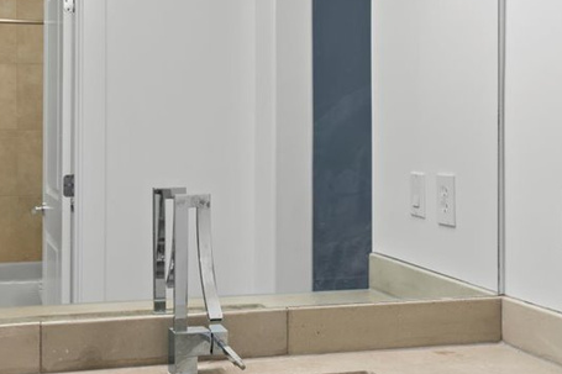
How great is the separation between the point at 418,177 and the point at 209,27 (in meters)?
0.49

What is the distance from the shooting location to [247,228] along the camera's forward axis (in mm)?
1489

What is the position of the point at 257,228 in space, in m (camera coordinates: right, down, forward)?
(-0.04, 0.07, 1.50)

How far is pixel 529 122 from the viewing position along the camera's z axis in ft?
5.02

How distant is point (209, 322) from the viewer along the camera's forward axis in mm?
1344

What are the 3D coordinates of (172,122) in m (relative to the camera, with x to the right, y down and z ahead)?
(-0.19, -0.11, 1.42)

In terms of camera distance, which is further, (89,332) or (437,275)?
(437,275)

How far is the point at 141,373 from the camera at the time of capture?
1.33 m

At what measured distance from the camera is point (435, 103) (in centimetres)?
160

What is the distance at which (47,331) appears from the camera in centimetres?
131

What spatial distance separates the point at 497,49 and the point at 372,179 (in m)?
0.33

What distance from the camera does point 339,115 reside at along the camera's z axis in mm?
1589

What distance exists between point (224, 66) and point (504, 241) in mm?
604

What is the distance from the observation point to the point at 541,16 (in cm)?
148

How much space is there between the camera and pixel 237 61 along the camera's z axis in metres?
1.46

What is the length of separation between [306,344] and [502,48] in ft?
2.10

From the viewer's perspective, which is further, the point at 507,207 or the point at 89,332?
the point at 507,207

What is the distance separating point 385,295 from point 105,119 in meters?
0.60

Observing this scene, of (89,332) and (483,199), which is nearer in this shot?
(89,332)

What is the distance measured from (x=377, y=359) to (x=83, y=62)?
70 centimetres

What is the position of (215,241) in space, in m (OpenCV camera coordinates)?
(-0.11, 0.09, 1.47)
